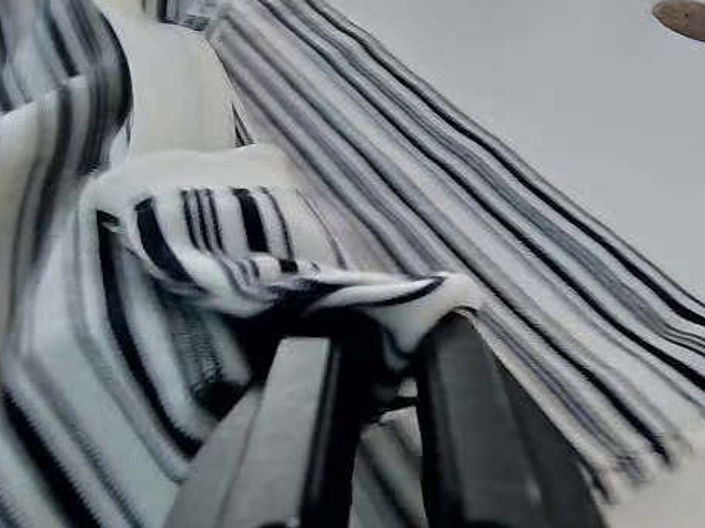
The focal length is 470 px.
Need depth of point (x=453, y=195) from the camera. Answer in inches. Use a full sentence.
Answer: From where the picture was taken, point (x=453, y=195) is about 6.5 inches away.
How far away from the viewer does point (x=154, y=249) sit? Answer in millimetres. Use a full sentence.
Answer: The estimated depth of point (x=154, y=249) from the camera is 95 millimetres.
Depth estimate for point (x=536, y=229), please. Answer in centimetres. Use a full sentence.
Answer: From where the picture was taken, point (x=536, y=229) is about 15.5 centimetres away.
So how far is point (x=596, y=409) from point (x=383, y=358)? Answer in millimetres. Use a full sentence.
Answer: In the real scene, point (x=596, y=409) and point (x=383, y=358) are separated by 72 millimetres, point to point.
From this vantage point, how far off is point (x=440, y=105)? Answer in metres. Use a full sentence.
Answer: The range from the camera to point (x=440, y=105) is 0.200 metres.
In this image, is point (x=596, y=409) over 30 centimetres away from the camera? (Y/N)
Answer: N
